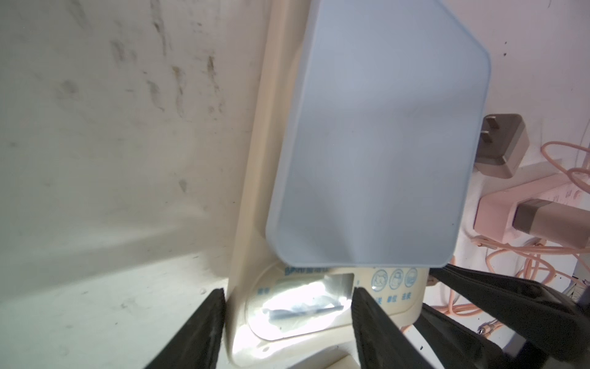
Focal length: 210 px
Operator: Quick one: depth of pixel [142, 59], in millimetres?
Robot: 83
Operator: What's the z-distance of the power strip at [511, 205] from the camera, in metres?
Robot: 0.207
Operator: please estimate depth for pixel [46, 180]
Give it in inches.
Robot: 3.1
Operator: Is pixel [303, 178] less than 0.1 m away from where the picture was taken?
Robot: Yep
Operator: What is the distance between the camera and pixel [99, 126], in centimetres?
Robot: 8.2
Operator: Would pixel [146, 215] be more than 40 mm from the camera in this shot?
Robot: Yep
